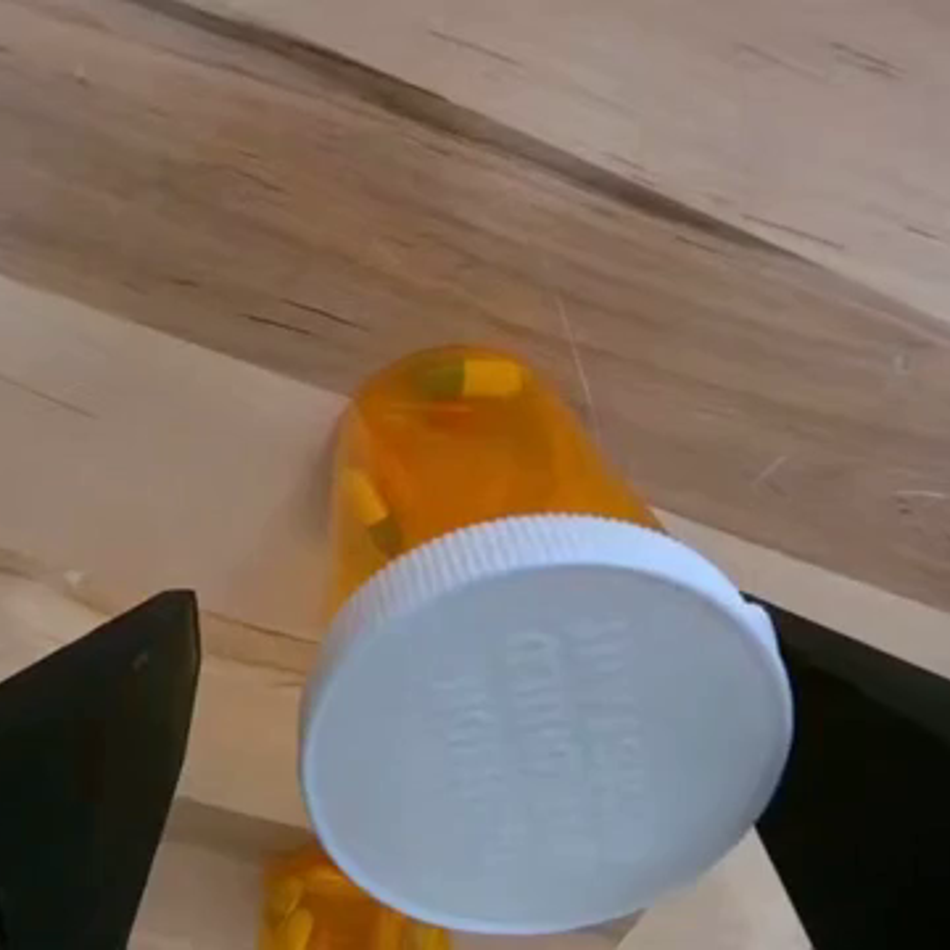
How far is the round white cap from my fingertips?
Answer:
Approx. 3.5 cm
